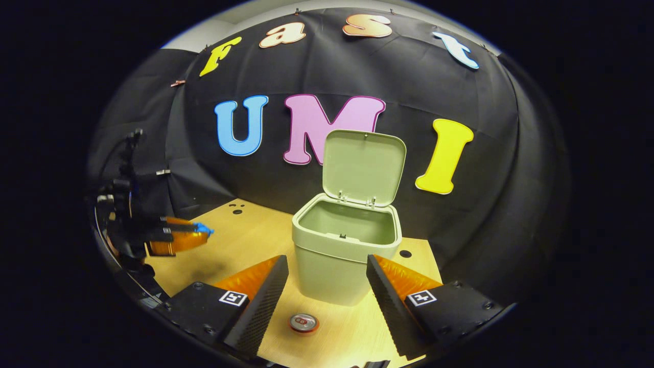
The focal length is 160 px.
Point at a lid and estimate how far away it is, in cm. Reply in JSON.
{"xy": [364, 154], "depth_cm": 35.6}
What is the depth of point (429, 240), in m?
0.60
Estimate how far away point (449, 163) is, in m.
0.43
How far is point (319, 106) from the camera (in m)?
0.49
